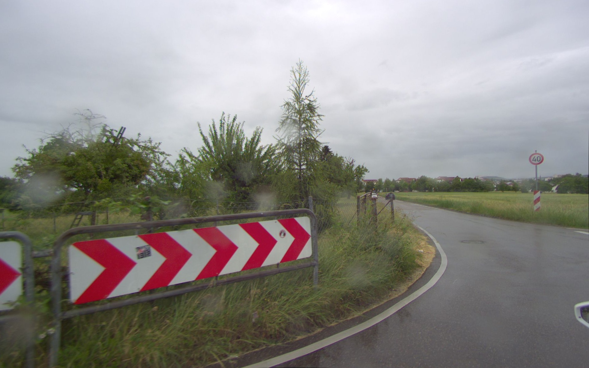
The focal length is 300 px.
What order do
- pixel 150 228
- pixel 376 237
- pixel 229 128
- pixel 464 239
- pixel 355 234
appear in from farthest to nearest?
pixel 229 128, pixel 464 239, pixel 376 237, pixel 355 234, pixel 150 228

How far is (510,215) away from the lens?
15.8 meters

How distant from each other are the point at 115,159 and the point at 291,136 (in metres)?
6.16

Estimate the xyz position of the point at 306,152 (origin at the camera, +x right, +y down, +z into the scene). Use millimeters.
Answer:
(342, -1170, 10936)

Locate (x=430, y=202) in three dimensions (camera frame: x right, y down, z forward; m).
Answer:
(14.38, 1.72, 32.47)

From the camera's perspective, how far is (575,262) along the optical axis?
251 inches

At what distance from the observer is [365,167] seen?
60388mm

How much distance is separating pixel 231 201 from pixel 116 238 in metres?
7.99

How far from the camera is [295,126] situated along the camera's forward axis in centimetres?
1100

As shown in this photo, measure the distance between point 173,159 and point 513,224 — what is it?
56.6 ft

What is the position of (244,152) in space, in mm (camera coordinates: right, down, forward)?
(-3371, -2099, 19367)

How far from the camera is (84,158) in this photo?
1135 centimetres

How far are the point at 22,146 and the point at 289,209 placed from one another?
30.5ft

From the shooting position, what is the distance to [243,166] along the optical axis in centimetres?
1898

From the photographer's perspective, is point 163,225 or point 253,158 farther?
point 253,158

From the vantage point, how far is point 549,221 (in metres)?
13.4

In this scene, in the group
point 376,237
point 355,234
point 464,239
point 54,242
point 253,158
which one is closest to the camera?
point 355,234

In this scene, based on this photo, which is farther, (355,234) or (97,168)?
(97,168)

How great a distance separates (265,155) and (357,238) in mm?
15601

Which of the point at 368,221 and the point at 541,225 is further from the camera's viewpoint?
the point at 541,225

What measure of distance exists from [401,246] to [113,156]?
10.5m

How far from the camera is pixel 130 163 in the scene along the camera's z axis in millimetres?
11444

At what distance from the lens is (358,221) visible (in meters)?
5.65
